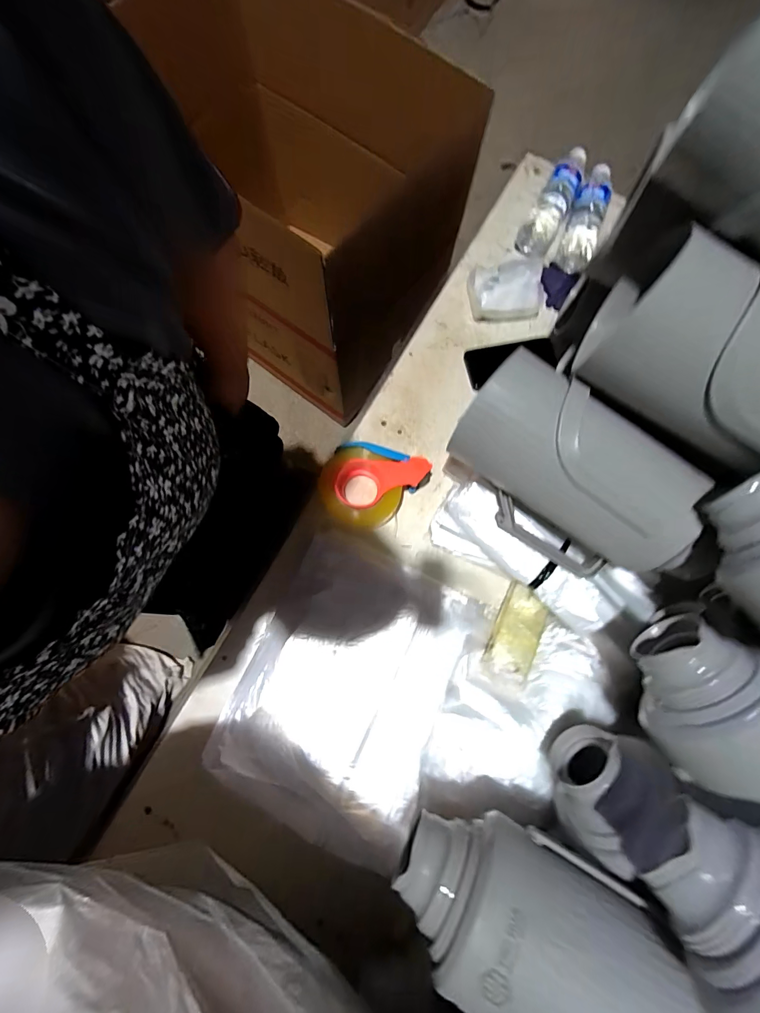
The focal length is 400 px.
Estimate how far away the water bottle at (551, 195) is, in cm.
77.4
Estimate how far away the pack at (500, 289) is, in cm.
73.3
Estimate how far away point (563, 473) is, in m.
0.46
